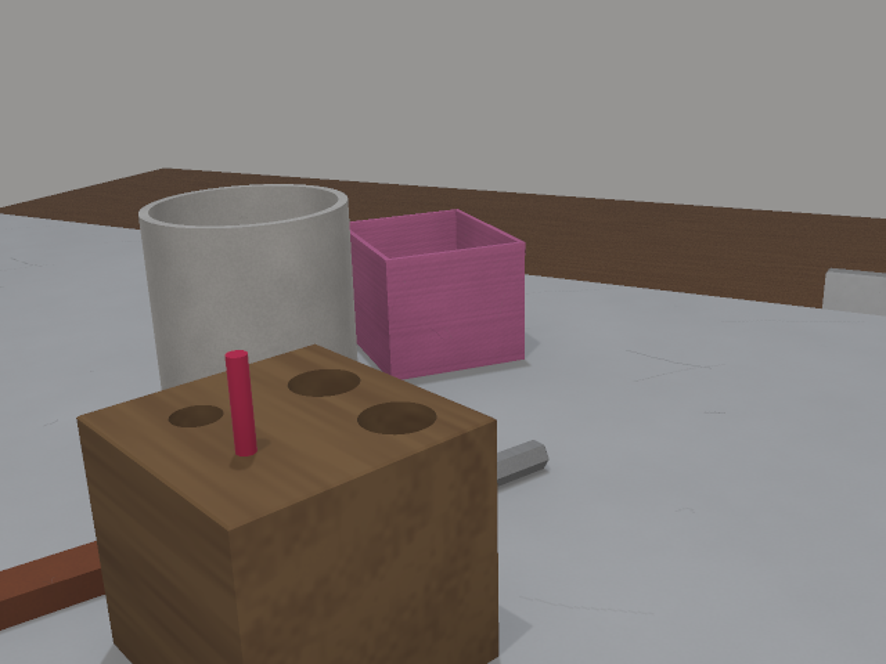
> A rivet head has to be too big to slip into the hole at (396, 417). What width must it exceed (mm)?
16
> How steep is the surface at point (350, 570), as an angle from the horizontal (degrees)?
90
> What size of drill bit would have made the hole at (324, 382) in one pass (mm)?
16
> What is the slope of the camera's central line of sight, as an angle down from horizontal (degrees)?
19
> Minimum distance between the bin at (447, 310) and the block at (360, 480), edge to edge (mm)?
115
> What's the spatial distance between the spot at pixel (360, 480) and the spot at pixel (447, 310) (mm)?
196
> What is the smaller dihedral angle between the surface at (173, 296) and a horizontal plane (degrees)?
90
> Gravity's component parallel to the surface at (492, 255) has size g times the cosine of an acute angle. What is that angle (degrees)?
1
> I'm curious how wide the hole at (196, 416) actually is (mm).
11
